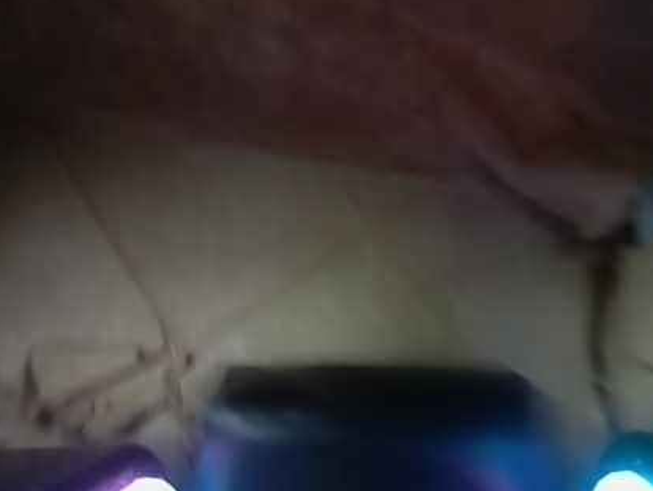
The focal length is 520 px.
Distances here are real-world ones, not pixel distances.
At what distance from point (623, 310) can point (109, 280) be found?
0.086 metres

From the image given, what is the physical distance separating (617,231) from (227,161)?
0.066 m

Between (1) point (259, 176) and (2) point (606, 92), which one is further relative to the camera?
(1) point (259, 176)

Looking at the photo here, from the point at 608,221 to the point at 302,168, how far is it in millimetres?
52

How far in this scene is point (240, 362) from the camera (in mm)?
86

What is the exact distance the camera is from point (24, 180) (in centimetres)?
9.2

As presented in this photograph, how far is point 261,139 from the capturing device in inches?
3.78

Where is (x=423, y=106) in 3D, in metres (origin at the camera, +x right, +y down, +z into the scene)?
(0.017, -0.024, 0.091)

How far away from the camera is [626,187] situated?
0.074 metres

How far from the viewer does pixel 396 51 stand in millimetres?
87

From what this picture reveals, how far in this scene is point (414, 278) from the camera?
9.1 cm

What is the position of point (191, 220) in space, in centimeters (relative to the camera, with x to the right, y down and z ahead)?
(-2.3, -0.4, 9.2)

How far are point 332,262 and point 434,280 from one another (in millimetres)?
18

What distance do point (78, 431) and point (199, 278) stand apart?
0.031 metres

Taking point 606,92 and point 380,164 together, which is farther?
point 380,164

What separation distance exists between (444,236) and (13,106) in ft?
0.257

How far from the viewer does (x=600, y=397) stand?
0.082 meters

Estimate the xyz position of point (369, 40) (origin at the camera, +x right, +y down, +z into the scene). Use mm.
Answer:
(7, -34, 87)

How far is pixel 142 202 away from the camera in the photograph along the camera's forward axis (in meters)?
0.093

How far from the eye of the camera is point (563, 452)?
0.082 m
